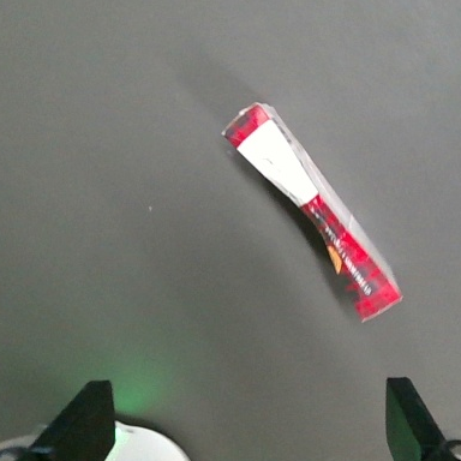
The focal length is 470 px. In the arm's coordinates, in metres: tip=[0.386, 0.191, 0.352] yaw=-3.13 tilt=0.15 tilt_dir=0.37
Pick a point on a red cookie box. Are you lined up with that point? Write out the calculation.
Red cookie box: pixel (313, 210)
Where the gripper would land: (311, 213)
Offset right in the image ≈ 0.008 m
Offset up in the image ≈ 0.021 m
Image right, in the arm's axes = (cos(yaw), sin(yaw)) = (cos(-3.13), sin(-3.13)) = (-1.000, -0.012)
Image up, in the arm's axes = (-sin(yaw), cos(yaw)) = (0.012, -1.000)
Move = offset right × image right + offset up × image up = 0.008 × (-1.000, -0.012) + 0.021 × (0.012, -1.000) = (-0.008, -0.021) m
Goal = tip + move = (0.386, 0.191) + (-0.008, -0.021) = (0.378, 0.170) m
Length of the move = √((-0.008)² + (-0.021)²) = 0.022 m
Lined up (within 0.02 m)? 0.022 ≥ 0.02, so no
